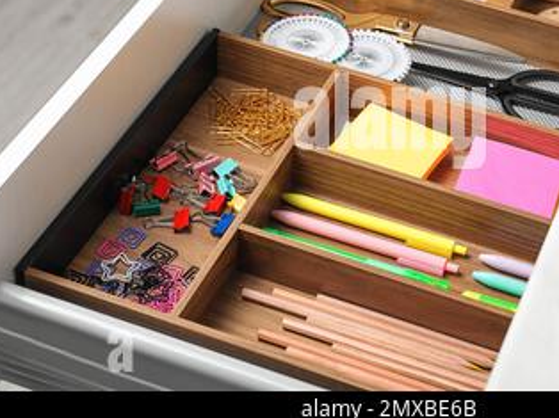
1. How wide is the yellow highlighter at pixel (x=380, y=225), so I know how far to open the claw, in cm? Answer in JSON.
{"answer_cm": 1.1}
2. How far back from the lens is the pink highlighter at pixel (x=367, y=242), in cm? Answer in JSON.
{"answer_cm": 130.1}
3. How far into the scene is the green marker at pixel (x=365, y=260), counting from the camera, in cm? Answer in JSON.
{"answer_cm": 128.7}
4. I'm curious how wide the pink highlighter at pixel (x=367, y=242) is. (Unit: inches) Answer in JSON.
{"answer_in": 0.4}
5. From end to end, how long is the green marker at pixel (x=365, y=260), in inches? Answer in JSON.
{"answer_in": 5.4}
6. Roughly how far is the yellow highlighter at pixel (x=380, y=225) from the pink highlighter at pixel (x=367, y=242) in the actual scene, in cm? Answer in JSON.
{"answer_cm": 1.8}
